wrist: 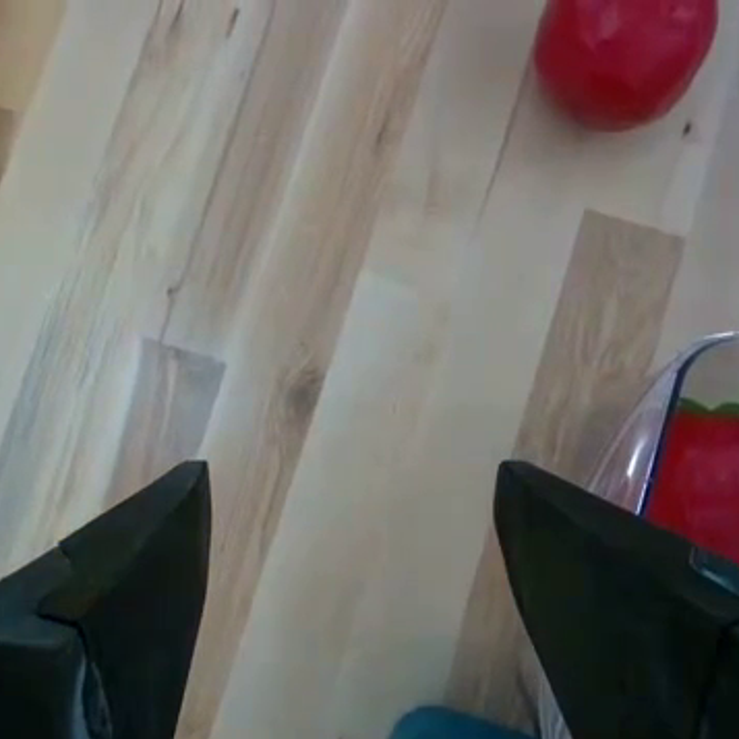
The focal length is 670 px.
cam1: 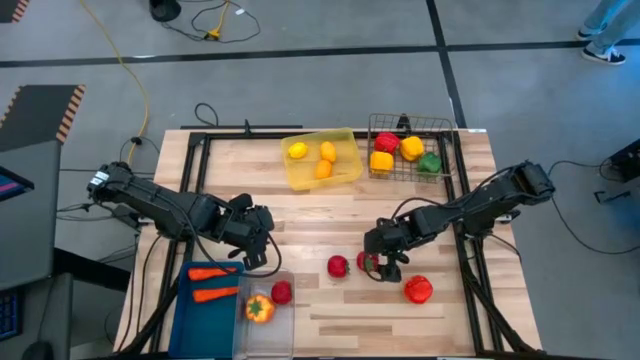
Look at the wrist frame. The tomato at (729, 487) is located 17.8 centimeters from the end effector's fingertips.
